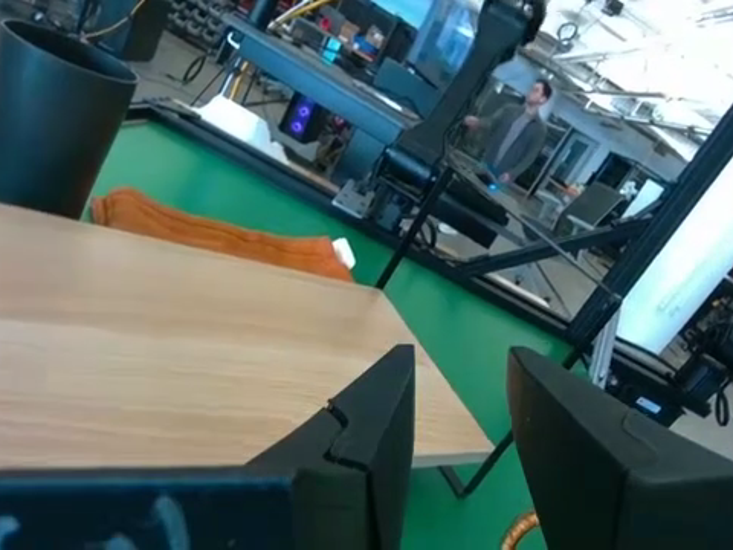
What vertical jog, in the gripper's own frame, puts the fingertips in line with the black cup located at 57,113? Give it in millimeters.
up: 48 millimeters

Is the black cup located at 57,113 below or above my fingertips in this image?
above

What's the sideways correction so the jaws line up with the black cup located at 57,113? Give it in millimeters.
left: 254 millimeters

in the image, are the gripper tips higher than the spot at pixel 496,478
yes

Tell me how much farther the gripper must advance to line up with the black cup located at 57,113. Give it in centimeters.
25.0 centimeters

